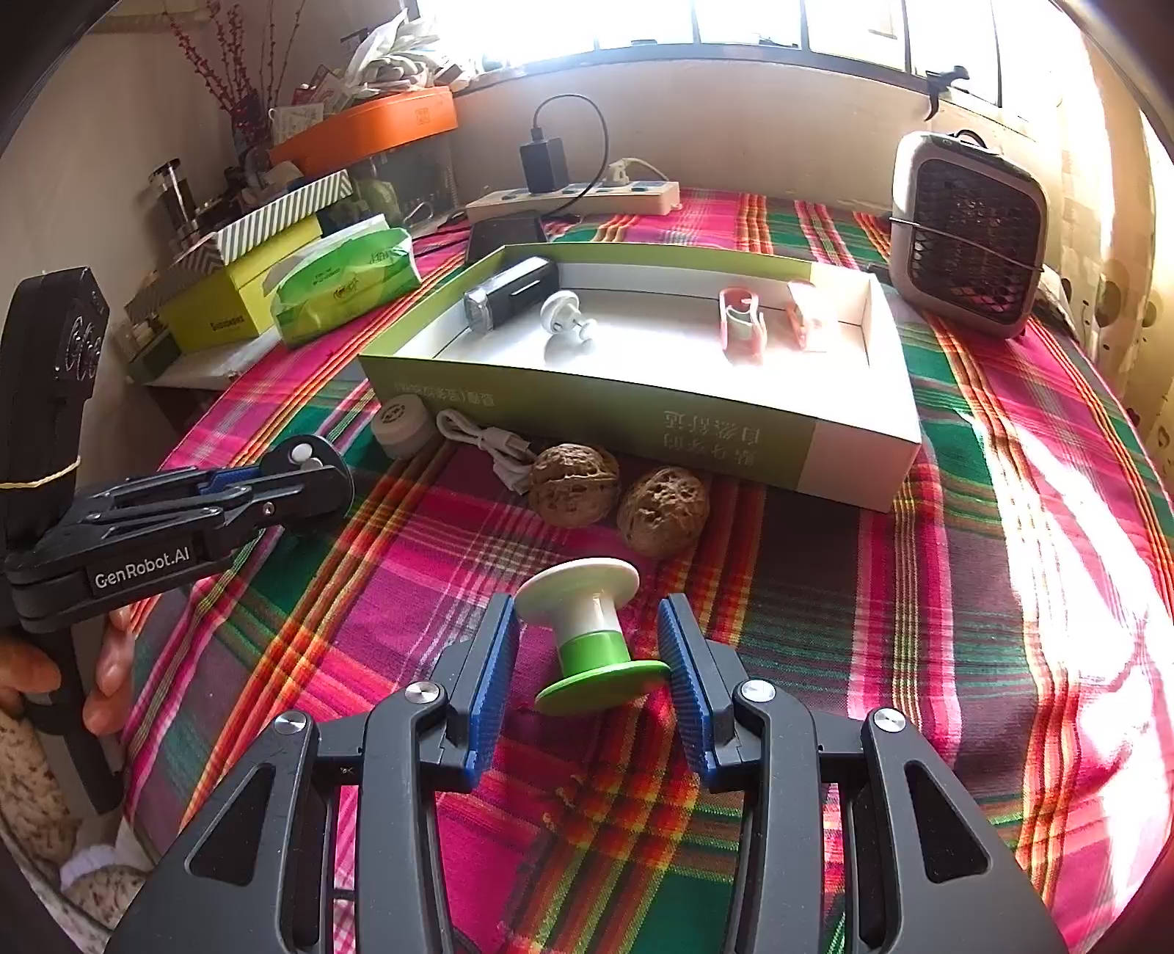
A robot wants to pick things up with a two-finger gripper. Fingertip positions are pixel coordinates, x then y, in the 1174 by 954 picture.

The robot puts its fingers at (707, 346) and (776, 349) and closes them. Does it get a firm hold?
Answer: Yes

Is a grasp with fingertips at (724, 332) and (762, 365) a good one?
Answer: No

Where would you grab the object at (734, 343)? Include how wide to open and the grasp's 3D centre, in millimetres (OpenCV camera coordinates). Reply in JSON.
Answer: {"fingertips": [[704, 331], [773, 333]], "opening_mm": 38, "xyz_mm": [83, -86, 220]}

